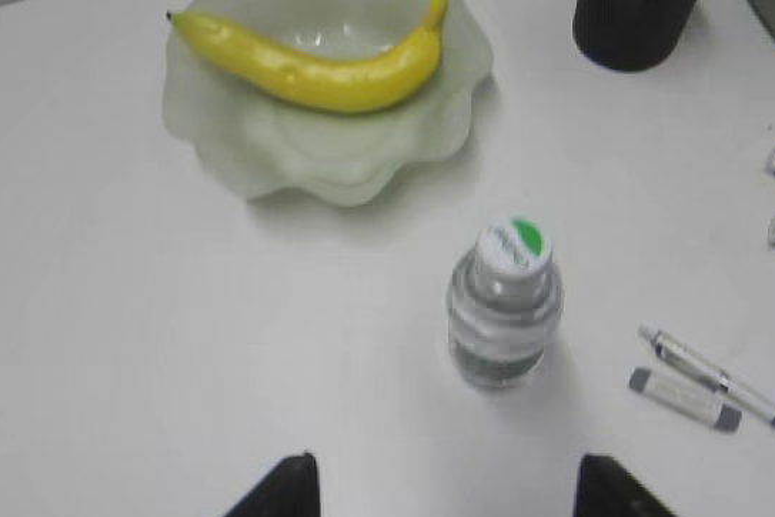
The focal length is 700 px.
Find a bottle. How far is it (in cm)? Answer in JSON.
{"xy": [504, 306], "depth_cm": 31.4}
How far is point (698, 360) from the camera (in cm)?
43.4
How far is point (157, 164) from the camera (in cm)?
49.8
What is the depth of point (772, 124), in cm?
48.5
